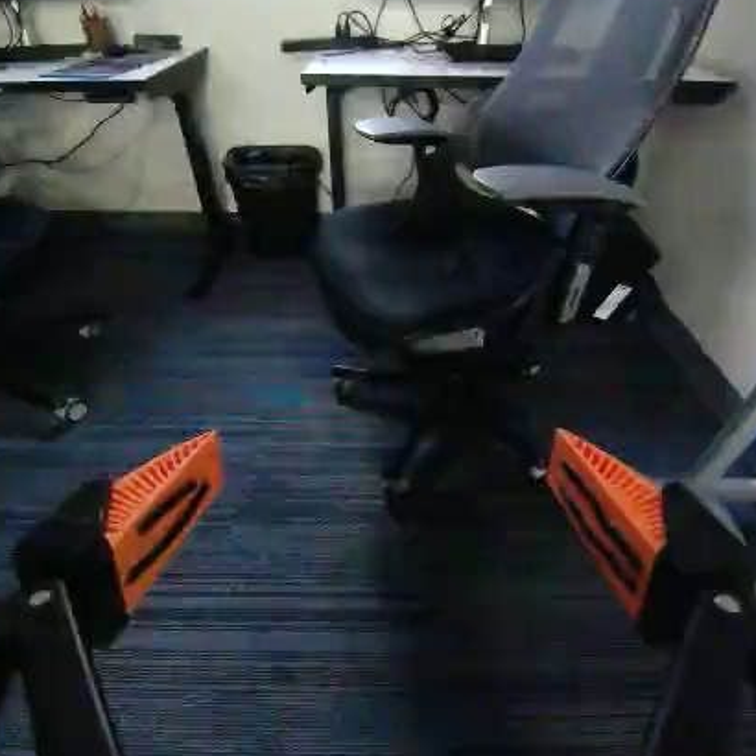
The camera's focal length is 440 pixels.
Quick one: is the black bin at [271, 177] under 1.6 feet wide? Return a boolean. True
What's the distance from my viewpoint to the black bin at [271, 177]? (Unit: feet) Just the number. 5.6
